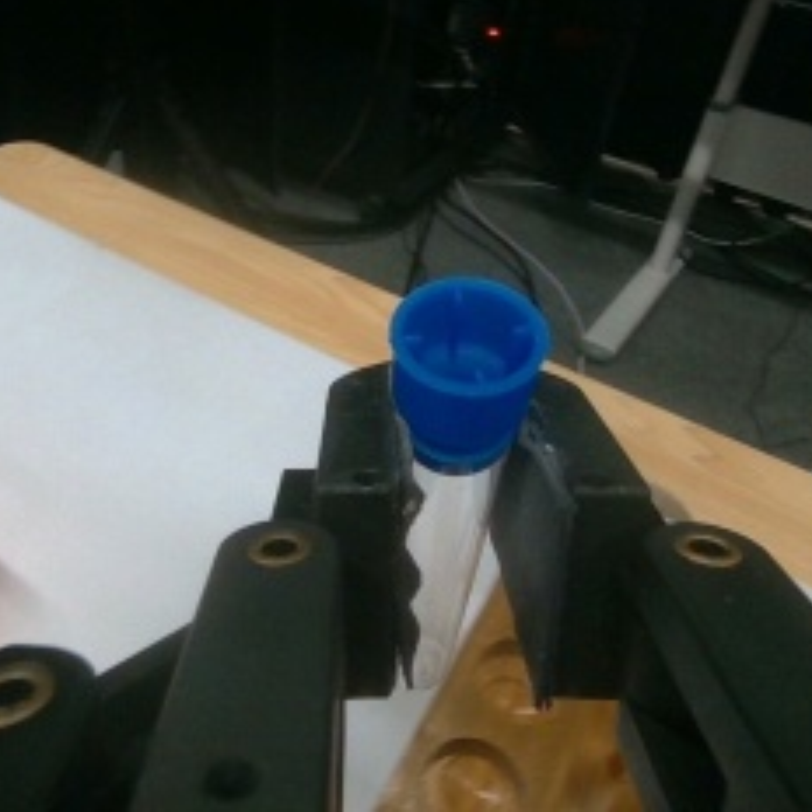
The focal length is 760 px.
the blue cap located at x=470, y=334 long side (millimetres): 19
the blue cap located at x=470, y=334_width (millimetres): 13
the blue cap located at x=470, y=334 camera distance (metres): 0.07
